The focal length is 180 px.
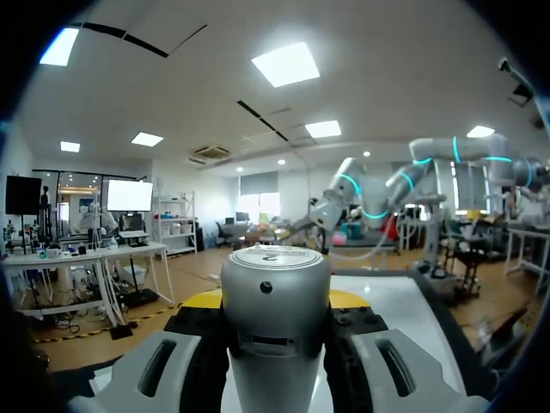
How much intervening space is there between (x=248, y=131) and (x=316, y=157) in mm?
2063

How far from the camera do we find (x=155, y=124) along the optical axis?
2296 millimetres

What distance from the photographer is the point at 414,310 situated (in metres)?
0.362

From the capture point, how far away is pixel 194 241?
473.7 centimetres

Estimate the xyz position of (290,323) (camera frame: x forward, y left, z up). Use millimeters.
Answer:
(67, -5, -46)

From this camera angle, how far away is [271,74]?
159.0 centimetres

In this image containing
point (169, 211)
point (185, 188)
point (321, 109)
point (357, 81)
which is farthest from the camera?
point (185, 188)

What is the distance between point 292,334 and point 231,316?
29 millimetres

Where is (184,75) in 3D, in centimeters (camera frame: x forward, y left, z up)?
(141.6, 108.1, 156.7)

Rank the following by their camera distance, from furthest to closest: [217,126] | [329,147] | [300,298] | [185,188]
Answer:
[185,188], [329,147], [217,126], [300,298]

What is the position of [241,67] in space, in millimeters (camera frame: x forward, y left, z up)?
(1485, 416, 1582)

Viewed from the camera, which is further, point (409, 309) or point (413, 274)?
point (413, 274)

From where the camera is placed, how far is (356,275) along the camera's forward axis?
736 mm

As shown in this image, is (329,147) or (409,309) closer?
(409,309)

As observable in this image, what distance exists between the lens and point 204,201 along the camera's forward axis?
542.1 cm

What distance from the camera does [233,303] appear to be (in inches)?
2.87

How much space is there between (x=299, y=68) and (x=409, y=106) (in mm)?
1844

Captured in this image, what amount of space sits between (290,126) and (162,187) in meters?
3.626

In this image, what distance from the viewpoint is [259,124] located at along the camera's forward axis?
2946 millimetres

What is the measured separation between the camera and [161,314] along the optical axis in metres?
1.444

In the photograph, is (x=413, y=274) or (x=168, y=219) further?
(x=168, y=219)

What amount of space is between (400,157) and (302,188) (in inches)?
120.57

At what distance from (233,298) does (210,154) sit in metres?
4.726
